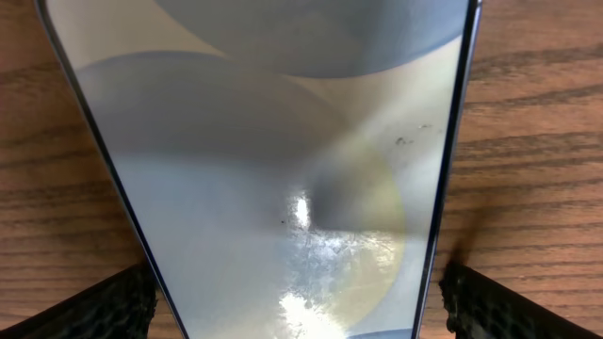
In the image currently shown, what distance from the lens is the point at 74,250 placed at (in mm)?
90

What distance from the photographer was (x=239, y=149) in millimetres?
64

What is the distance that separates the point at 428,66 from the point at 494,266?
68 millimetres

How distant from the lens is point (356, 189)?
6.8cm

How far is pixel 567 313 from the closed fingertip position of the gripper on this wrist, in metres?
0.089

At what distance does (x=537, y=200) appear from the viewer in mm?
77

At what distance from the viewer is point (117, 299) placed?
7.8 centimetres

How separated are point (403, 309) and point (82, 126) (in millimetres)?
97

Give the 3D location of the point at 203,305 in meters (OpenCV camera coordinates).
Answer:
(-0.029, 0.040, 0.091)

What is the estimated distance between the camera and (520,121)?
6.7cm

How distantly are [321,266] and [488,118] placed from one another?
5.3 cm

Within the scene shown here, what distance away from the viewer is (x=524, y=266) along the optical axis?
8.9 centimetres

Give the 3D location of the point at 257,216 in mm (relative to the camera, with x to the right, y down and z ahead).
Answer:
(-11, 11, 73)

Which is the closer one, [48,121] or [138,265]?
[48,121]

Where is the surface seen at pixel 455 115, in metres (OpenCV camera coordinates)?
(0.031, -0.011, 0.061)

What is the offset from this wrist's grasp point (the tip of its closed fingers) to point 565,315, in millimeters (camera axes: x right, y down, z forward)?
(88, 14, 5)

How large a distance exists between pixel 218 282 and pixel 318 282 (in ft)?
0.092

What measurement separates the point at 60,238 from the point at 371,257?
88 mm

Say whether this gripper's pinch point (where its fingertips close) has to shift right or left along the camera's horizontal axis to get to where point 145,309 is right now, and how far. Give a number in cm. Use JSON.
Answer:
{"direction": "left", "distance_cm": 4.6}

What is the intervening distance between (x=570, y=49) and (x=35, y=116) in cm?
11.4

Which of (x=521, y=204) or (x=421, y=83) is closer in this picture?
(x=421, y=83)

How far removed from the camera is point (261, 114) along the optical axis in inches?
2.38

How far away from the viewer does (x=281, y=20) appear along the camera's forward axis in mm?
52
